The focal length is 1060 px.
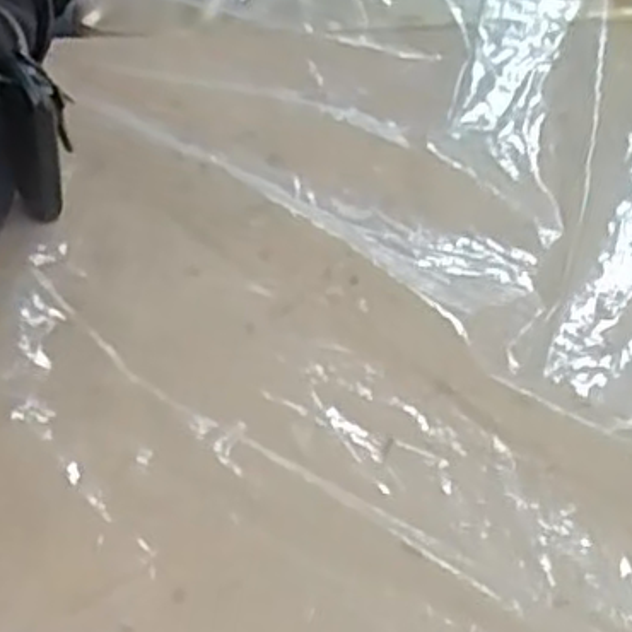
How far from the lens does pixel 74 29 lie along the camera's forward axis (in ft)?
1.966

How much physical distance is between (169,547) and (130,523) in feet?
0.058

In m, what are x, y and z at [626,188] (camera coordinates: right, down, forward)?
(0.140, -0.057, 0.475)

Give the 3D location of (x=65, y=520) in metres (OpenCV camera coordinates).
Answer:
(-0.086, 0.071, 0.370)

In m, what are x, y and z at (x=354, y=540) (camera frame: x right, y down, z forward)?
(0.013, 0.077, 0.357)

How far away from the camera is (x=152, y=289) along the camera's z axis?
17.83 inches

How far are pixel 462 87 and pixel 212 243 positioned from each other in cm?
15.6

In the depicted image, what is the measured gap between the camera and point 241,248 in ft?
1.518

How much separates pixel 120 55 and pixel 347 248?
0.671 ft

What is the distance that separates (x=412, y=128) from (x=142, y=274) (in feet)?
0.483

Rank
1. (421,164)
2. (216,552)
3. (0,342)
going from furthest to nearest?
(421,164), (0,342), (216,552)

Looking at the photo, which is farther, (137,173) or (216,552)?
(137,173)

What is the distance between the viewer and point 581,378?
15.61 inches

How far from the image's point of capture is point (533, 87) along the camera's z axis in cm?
53.3

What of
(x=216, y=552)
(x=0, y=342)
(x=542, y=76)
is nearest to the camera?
(x=216, y=552)

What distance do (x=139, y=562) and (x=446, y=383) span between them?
13.0cm

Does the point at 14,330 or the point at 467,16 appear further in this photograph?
the point at 467,16

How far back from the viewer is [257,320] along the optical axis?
0.436m

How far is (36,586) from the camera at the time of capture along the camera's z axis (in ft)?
1.149

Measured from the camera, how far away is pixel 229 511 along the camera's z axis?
0.372m

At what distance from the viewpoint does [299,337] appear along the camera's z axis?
0.426 meters

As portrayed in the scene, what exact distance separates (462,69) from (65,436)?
0.276 m

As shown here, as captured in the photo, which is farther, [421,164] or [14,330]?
[421,164]
